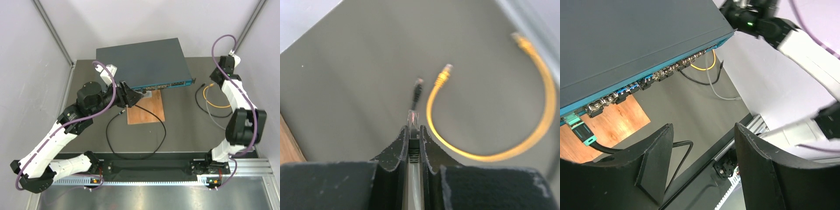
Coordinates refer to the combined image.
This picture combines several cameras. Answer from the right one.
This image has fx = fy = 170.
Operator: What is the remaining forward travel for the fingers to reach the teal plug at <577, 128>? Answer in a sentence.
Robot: Looking down the gripper's axis, the fingertips are behind the teal plug at <577, 128> by 0.006 m.
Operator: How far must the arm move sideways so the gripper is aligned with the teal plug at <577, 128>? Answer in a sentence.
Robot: Measured sideways from the fingers, the position of the teal plug at <577, 128> is 0.122 m to the left.
